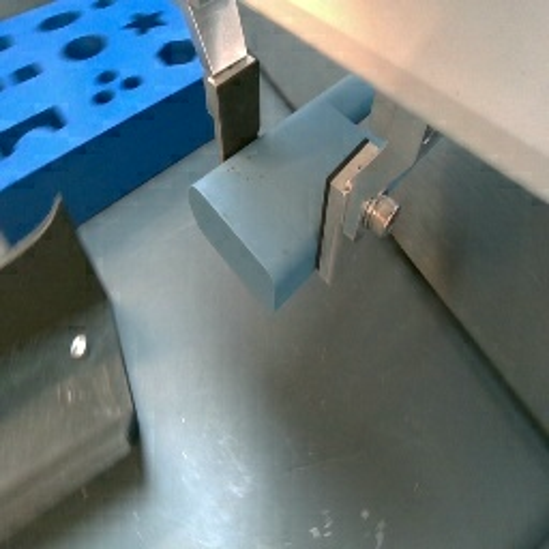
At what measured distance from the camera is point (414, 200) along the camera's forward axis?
249 mm

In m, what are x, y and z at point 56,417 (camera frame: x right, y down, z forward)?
(-0.126, 0.064, 0.197)

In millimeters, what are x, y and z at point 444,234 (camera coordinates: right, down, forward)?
(124, -21, 232)

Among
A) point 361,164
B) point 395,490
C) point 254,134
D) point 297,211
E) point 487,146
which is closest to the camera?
point 487,146

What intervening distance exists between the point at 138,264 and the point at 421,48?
0.238m

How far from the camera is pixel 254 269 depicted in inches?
5.03

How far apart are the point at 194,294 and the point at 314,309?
8.8cm

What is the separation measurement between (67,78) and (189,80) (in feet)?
0.371

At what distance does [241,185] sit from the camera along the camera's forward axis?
0.139m

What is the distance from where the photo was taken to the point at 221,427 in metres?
0.200

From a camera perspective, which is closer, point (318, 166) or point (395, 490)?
point (318, 166)

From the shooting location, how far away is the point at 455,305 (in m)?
0.223

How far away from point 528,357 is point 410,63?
0.624 feet

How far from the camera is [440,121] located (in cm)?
6.6

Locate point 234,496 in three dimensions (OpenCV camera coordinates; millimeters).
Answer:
(-18, 91, 182)

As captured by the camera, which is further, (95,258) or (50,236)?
(95,258)

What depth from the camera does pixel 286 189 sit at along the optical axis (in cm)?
13.8

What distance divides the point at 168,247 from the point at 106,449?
13.5 centimetres

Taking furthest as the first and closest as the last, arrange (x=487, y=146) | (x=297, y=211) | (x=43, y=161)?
(x=43, y=161)
(x=297, y=211)
(x=487, y=146)

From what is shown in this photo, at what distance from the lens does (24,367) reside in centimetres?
21.3

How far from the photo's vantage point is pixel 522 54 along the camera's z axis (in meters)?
0.055

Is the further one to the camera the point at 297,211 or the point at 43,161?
the point at 43,161

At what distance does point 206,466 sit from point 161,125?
214mm
